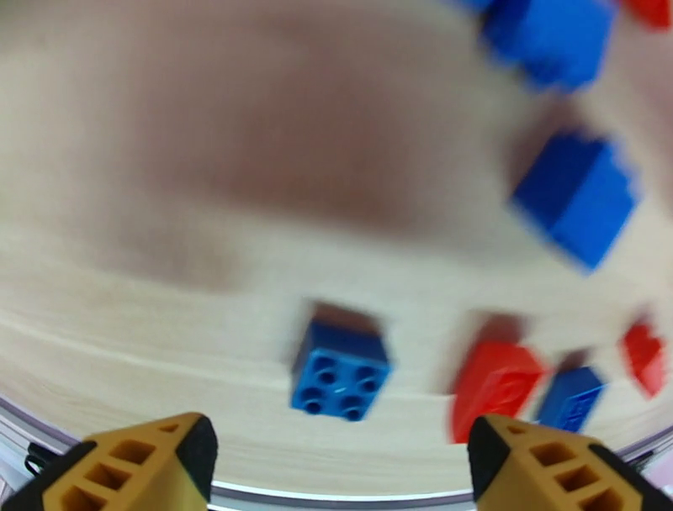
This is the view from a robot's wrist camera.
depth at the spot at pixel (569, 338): 6.1 in
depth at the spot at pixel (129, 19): 3.2 in
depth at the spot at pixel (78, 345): 5.3 in
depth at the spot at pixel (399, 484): 7.6 in
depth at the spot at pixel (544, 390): 6.7 in
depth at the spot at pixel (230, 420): 6.1 in
